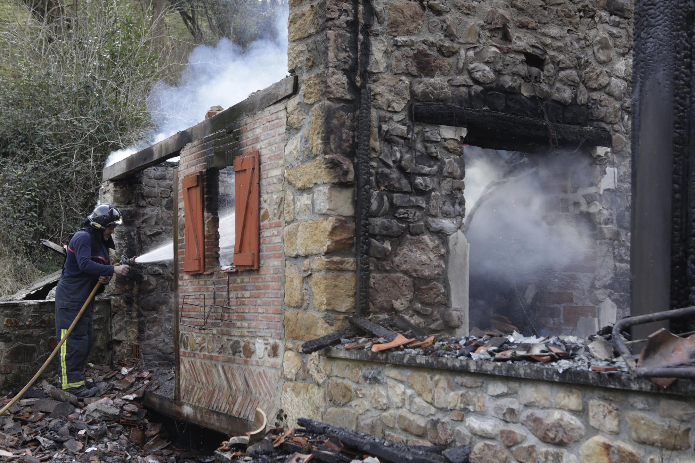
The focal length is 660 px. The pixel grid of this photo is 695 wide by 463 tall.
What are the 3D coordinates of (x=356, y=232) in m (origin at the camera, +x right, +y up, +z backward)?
(0.07, -0.01, -5.39)

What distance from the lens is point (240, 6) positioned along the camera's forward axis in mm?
19344

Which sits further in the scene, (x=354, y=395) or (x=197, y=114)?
(x=197, y=114)

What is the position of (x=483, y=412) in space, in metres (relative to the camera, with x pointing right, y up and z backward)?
(0.76, -1.02, -3.69)

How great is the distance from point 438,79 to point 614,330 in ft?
10.1

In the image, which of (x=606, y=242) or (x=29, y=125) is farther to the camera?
(x=29, y=125)

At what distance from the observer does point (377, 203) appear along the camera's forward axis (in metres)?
5.46

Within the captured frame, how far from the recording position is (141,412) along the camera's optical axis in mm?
8164

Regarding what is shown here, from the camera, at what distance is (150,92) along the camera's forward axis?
14.5 m

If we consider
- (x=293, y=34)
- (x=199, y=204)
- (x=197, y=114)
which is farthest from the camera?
(x=197, y=114)

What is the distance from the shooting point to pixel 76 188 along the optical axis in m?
12.6

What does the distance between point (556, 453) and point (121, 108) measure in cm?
1199

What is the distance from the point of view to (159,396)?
800 centimetres

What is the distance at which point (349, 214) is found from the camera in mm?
5379

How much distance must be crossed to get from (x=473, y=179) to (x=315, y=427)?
3558mm

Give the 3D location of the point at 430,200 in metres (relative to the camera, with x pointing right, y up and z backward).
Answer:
(0.72, 0.27, -5.68)

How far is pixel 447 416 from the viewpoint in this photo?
3.92 m

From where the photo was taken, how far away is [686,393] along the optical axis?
274cm

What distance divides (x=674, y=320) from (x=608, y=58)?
13.0 feet

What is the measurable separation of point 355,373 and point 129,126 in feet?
33.0

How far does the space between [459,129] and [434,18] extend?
3.24 ft

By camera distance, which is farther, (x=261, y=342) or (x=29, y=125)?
(x=29, y=125)

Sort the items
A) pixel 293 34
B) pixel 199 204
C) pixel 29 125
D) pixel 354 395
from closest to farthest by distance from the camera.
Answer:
pixel 354 395, pixel 293 34, pixel 199 204, pixel 29 125
